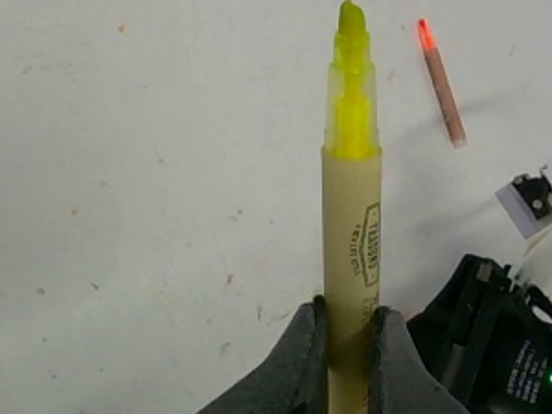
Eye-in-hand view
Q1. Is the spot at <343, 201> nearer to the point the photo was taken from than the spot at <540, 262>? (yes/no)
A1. yes

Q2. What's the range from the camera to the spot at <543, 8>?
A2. ~712 mm

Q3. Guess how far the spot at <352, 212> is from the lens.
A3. ~130 mm

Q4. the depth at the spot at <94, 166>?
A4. ~390 mm

